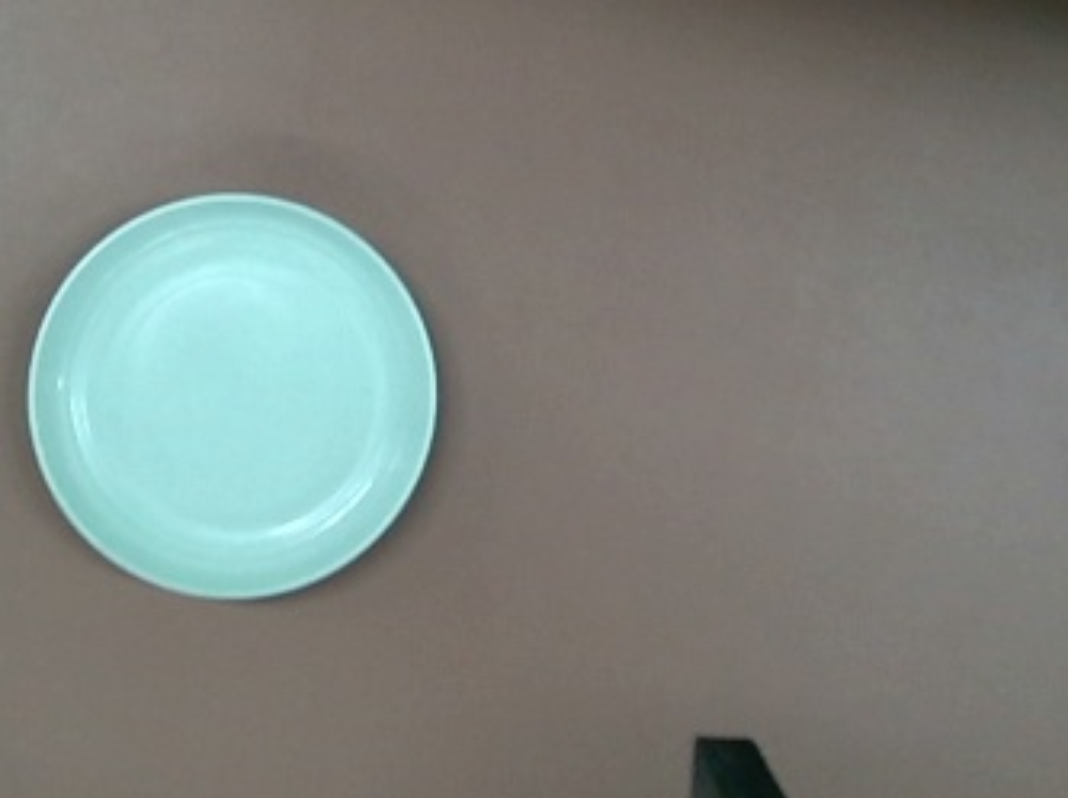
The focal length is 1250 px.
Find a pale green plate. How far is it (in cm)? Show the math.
Pixel: (235, 392)
Edges: (27, 397), (437, 397)
Span in the image = 437 − 27 = 410 px
Actual span ≈ 20.0 cm
Depth = focal length × actual span / span in the image = 1250 × 20.0 / 410 = 61.0 cm
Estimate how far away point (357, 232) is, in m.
0.639
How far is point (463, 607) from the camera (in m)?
0.639
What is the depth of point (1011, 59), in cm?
66.3
